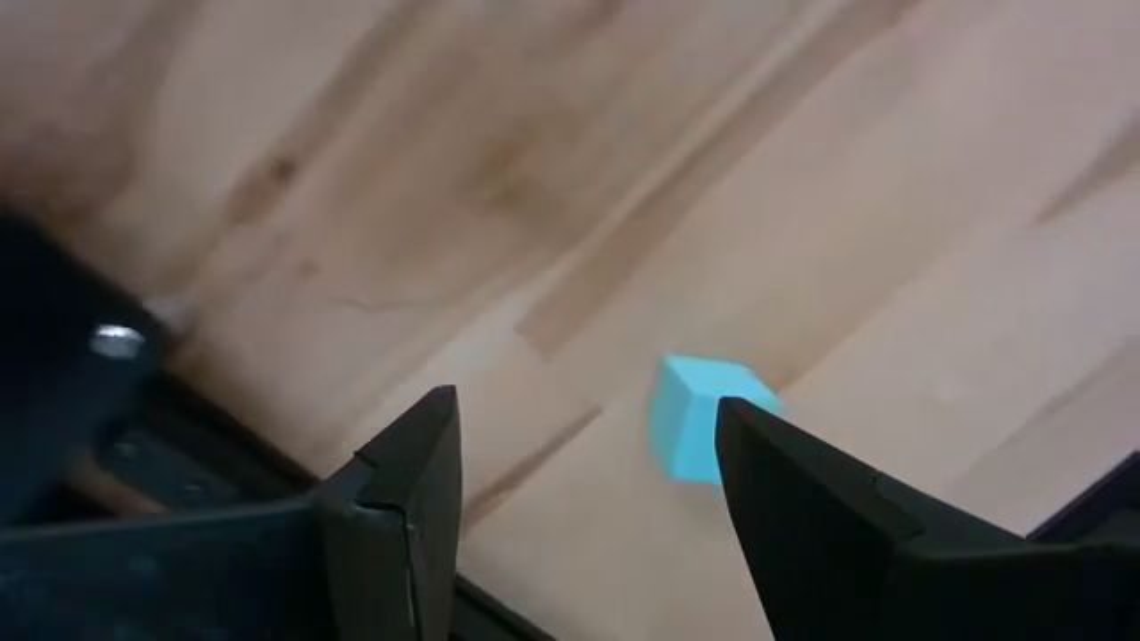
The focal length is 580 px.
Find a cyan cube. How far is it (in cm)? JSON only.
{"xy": [699, 381], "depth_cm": 18.5}
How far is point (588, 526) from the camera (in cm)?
22.3
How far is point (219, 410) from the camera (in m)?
0.186
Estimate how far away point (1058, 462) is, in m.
0.243
